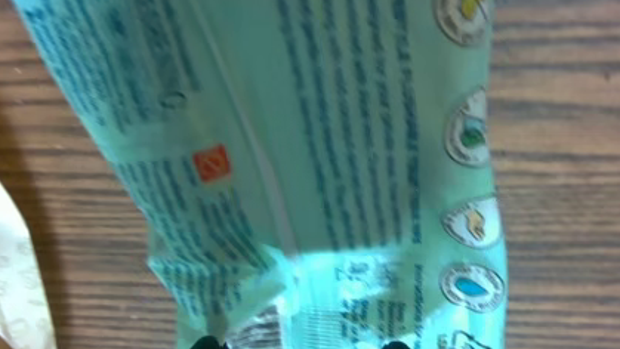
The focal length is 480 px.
The range from the camera to point (594, 280) is 11.6 centimeters.
From the viewpoint of this photo, point (497, 39) is 9.7 centimeters away.
From the viewpoint of this photo, point (474, 11) is 8.9 centimeters away.
Relative to the camera, point (93, 61) sits at a depth of 8.9 centimeters.
Point (308, 250) has a depth from the camera of 10.1 centimeters.
